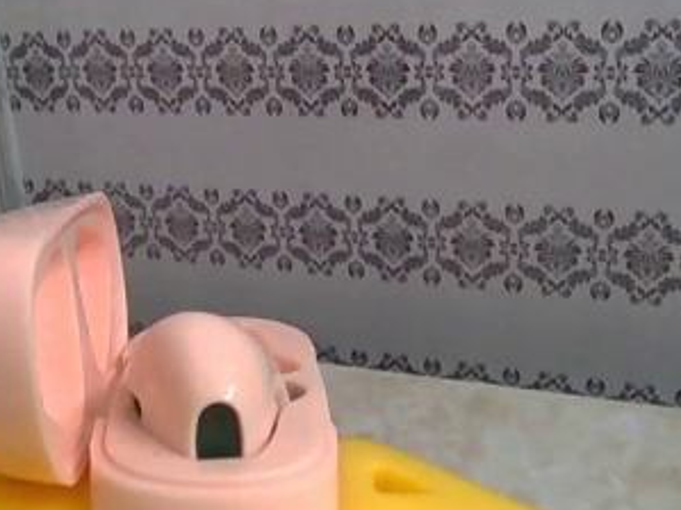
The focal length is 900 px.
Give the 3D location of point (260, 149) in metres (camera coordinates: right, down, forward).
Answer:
(-0.063, -0.083, 0.699)

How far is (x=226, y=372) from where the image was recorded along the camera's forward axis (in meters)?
0.070

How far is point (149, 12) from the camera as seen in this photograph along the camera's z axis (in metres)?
0.675

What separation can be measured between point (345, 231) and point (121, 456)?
0.642 metres

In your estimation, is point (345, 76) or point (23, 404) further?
point (345, 76)

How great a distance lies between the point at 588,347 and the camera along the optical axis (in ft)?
2.281

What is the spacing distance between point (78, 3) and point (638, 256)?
46.1 centimetres

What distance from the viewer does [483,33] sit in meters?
0.618

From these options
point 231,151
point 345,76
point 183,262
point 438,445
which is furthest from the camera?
point 183,262

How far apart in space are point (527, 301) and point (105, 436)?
2.102 feet

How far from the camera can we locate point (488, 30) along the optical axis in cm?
61.7

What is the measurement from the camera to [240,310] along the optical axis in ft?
2.512

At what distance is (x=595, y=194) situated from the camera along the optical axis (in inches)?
25.42

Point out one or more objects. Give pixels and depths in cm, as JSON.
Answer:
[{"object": "case", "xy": [206, 497], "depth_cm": 6.5}]

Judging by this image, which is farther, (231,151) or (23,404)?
(231,151)

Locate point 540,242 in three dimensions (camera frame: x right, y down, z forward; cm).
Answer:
(14.1, -1.1, 67.1)

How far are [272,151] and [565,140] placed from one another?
8.48 inches

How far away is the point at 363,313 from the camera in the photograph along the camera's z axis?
73.5 cm
